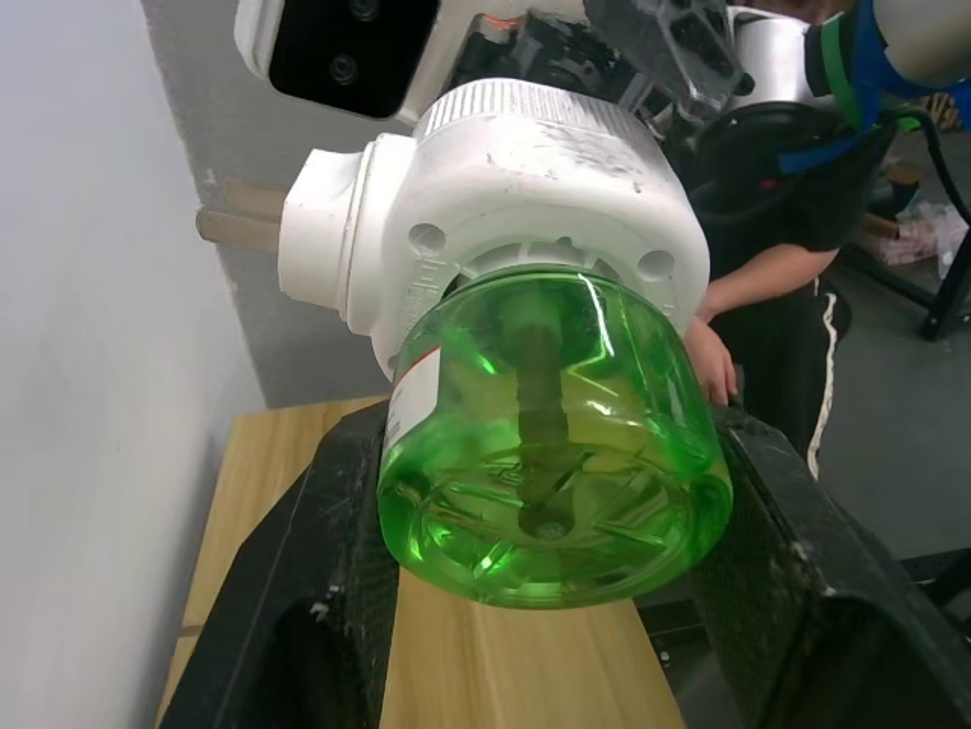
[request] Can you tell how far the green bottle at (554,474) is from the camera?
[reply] 65 mm
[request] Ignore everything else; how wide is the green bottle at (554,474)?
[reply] 37 mm
